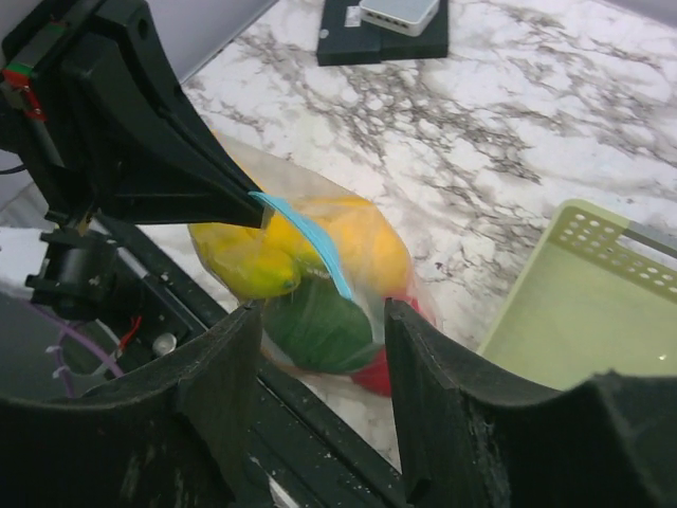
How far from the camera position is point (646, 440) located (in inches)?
1.17

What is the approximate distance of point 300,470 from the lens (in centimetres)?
44.0

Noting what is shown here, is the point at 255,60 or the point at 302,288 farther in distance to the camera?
the point at 255,60

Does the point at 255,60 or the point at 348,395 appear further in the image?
the point at 255,60

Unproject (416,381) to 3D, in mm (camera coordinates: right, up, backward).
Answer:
(17, -28, -93)

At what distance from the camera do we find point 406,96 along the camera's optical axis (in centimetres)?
60.7

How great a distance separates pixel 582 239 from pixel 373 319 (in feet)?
1.146

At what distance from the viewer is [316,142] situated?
59.9 centimetres

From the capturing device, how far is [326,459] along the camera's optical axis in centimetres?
44.1

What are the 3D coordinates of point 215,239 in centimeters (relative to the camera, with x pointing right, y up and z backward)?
(-7.6, 1.0, -24.7)

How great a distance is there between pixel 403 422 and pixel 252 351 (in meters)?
0.051

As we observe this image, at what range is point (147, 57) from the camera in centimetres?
17.1

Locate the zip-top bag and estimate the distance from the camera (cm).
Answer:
(277, 265), 22.3 cm

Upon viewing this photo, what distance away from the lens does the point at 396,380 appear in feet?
0.405

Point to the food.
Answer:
(365, 238)

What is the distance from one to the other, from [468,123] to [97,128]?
50.8cm

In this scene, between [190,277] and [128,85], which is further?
[190,277]

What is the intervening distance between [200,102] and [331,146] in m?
0.243

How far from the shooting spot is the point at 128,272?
20.47 inches

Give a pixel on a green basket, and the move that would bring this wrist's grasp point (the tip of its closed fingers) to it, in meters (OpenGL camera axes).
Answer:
(592, 307), offset (0.283, -0.036, -0.305)

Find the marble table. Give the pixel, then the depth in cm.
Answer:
(508,138), 55.6 cm
